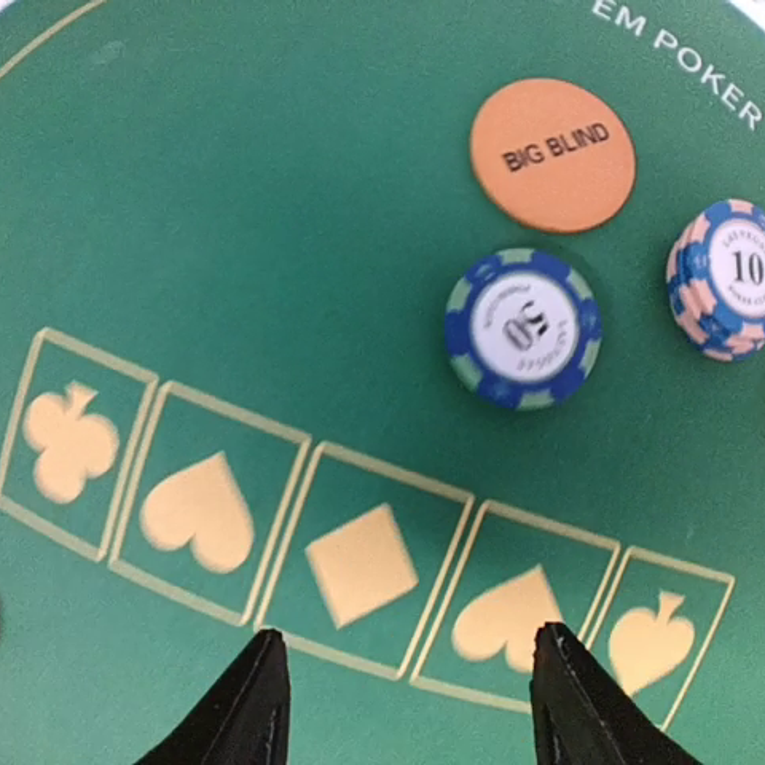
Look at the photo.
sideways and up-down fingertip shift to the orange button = right 1.6 inches, up 3.3 inches
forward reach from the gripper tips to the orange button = 3.8 inches
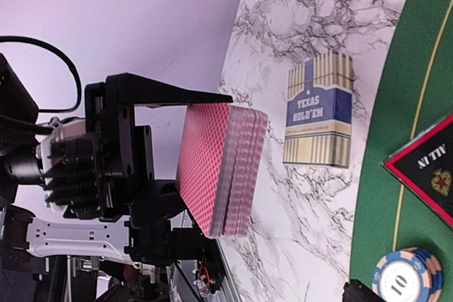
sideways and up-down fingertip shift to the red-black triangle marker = right 4.0 inches, up 1.7 inches
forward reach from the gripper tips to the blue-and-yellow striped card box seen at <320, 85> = 5.4 inches
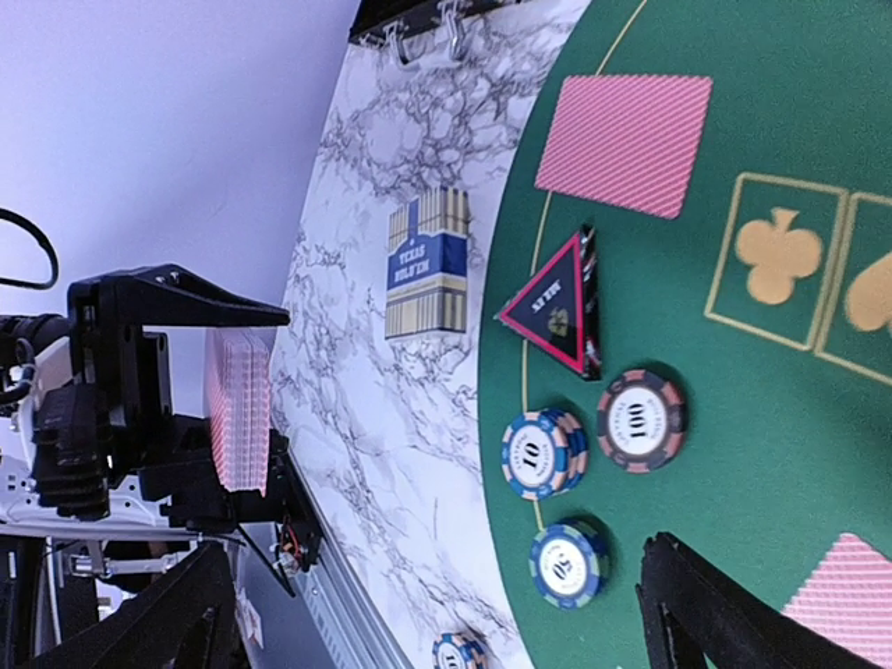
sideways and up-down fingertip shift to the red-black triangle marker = right 2.1 inches, up 0.1 inches
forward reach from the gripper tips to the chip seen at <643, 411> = 3.1 inches
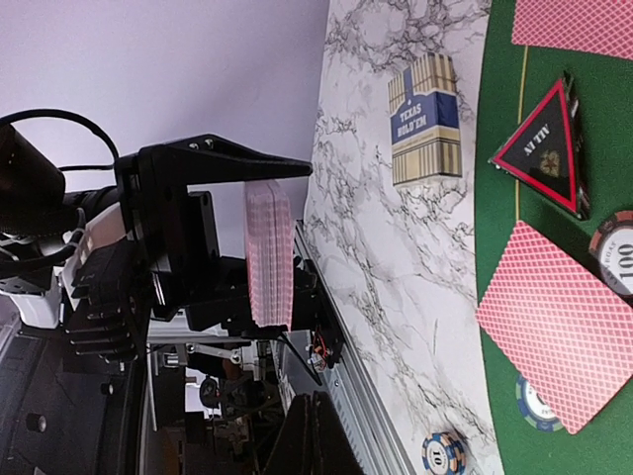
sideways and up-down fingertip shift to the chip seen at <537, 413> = right 4.4 inches, down 1.8 inches
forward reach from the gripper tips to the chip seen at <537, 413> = 0.5 inches
